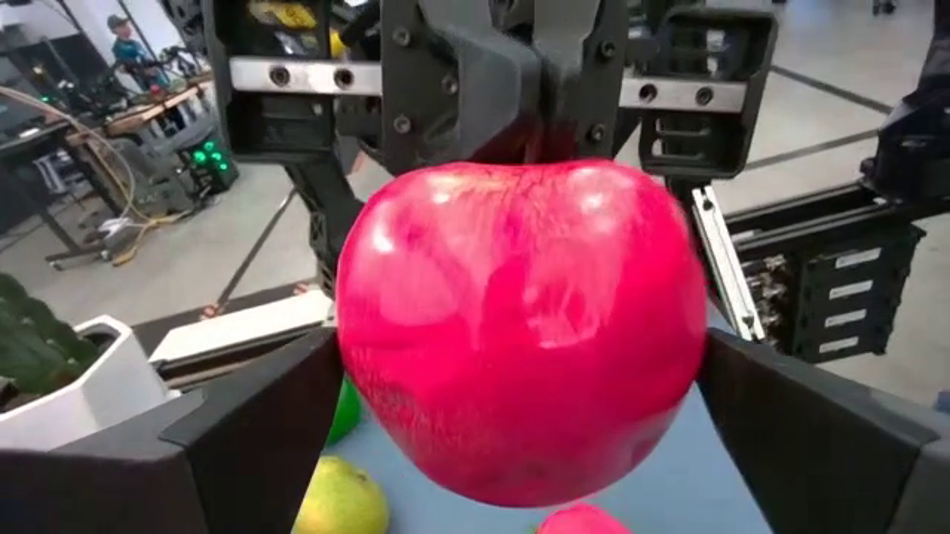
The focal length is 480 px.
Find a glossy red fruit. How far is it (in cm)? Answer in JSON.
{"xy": [523, 284], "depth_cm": 7.7}
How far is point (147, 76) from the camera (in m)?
4.539
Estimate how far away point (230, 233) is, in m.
3.540
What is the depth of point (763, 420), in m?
0.085
